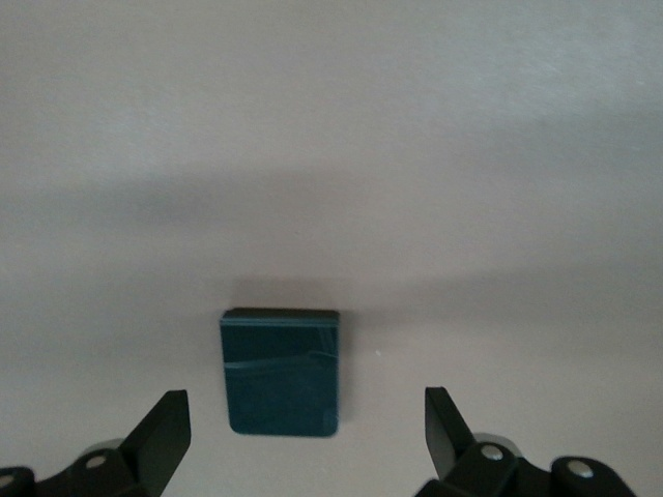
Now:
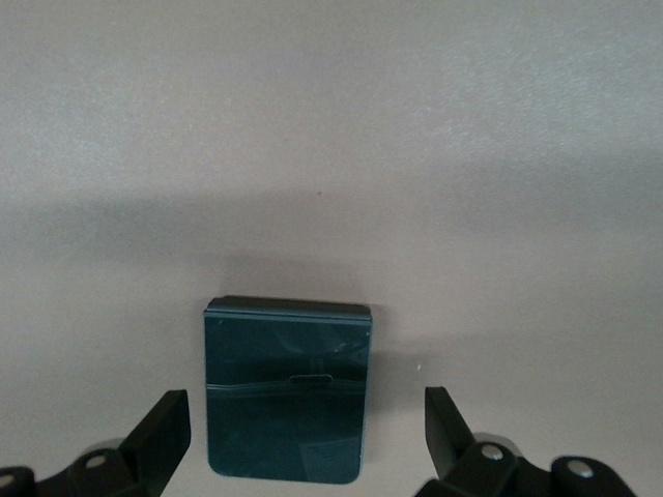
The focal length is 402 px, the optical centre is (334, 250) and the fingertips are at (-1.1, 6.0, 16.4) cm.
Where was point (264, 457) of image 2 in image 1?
[269, 419]
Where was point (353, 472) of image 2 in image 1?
[334, 429]
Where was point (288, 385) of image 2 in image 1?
[286, 362]
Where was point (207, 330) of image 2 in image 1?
[223, 334]
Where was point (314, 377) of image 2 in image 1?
[302, 359]
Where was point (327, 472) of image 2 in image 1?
[315, 430]
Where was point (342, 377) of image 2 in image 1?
[322, 358]
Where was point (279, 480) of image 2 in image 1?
[282, 437]
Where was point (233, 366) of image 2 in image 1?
[243, 356]
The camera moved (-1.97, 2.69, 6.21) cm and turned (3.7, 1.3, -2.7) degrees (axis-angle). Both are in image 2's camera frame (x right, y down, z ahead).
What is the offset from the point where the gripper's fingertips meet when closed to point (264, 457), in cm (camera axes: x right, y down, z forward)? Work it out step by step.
Same point in image 1: (269, 419)
Lens distortion: small
With the camera's turn undone = (269, 419) rotated by (-3.7, -1.3, 2.7) degrees = (249, 448)
Disparity in x = 249 - 264 = -15 px
Pixels from centre = 249 - 334 = -85 px
Depth = (focal length · move right - pixels from centre · move ahead) / disparity = (402 · (-1.97) - (-85) · 6.21) / (-15) = (-791.94 - (-527.85)) / (-15) = -264.09 / (-15) = 17.6 cm
Right of the camera = (x - centre x) · depth / focal length = (264 - 334) · 17.6 / 402 = -3.1 cm
Down from the camera = (y - centre y) · depth / focal length = (457 - 250) · 17.6 / 402 = 9.1 cm
Offset = (right, down, depth) - fingertips = (-3.1, 9.1, 17.6) - (-1.1, 6.0, 16.4) = (-2.0, 3.1, 1.2) cm
If I closed now, would that point be between the fingertips? no
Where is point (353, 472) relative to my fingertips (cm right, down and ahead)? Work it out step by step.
Same point in image 1: (334, 429)
Lens distortion: small
With the camera's turn undone = (334, 429) rotated by (-3.7, -1.3, 2.7) degrees = (315, 461)
Disparity in x = 315 - 353 = -38 px
Pixels from centre = 315 - 334 = -19 px
Depth = (focal length · move right - pixels from centre · move ahead) / disparity = (402 · (-1.97) - (-19) · 6.21) / (-38) = (-791.94 - (-117.99)) / (-38) = -673.95 / (-38) = 17.7 cm
Right of the camera = (x - centre x) · depth / focal length = (353 - 334) · 17.7 / 402 = 0.8 cm
Down from the camera = (y - centre y) · depth / focal length = (472 - 250) · 17.7 / 402 = 9.8 cm
Offset = (right, down, depth) - fingertips = (0.8, 9.8, 17.7) - (-1.1, 6.0, 16.4) = (1.9, 3.8, 1.3) cm
If I closed now, would that point be between the fingertips? no
